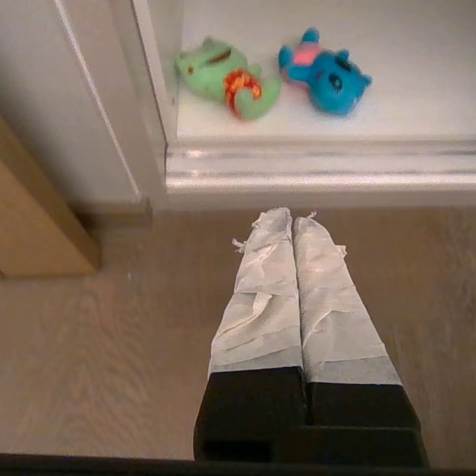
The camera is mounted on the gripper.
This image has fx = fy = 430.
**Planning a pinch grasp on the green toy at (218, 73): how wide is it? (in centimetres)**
9.9 centimetres.

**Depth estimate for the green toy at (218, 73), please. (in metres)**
0.757 metres.

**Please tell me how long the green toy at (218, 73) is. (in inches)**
7.2 inches.

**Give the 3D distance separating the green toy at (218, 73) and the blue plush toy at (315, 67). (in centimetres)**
17.3 centimetres.

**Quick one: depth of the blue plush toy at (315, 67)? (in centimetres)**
76.0 centimetres.

